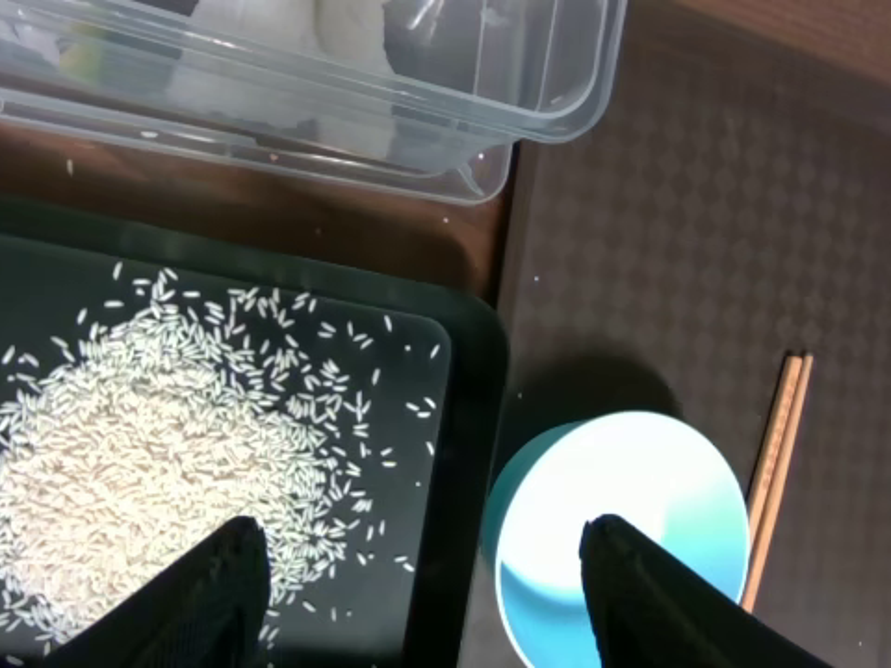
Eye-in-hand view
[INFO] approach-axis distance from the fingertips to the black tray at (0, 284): 13.9 centimeters
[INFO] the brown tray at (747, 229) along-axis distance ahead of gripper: 24.3 centimeters
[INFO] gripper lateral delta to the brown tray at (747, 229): Right: 17.5 centimeters
